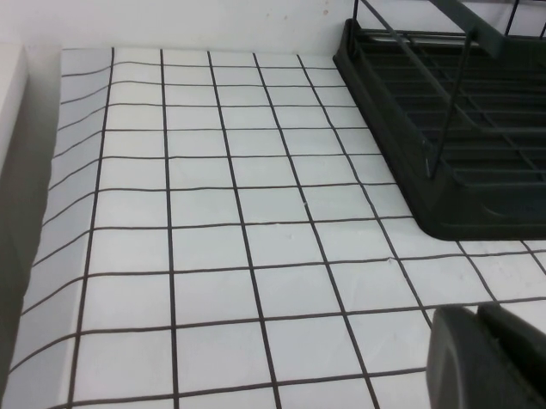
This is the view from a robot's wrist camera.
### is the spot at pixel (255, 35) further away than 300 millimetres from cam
Yes

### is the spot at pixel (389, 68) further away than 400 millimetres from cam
Yes

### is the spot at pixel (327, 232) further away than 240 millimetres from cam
Yes

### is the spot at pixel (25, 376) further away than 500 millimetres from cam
No

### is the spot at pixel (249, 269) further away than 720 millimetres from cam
No

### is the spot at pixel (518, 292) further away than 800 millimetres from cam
No

